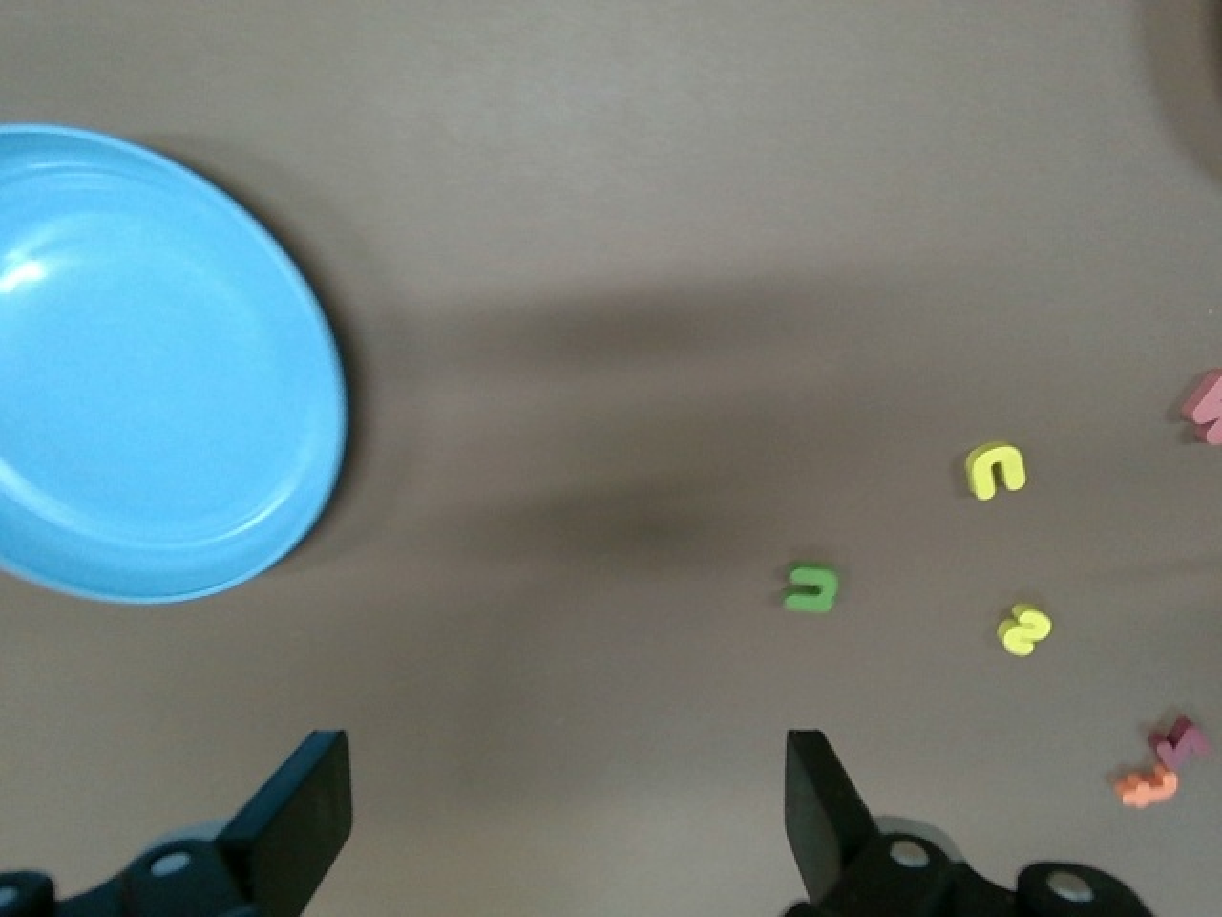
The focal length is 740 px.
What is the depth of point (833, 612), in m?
0.37
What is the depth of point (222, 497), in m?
0.34
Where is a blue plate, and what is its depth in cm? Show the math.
Location: (134, 363)
Endpoints: (173, 161), (173, 602)
Size in the image = 602 - 161 = 441 px
Actual size ~ 18.9 cm
Distance from the camera = focal length * actual size / size in the image = 740 * 18.9 / 441 = 31.7 cm
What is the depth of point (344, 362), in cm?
32.3
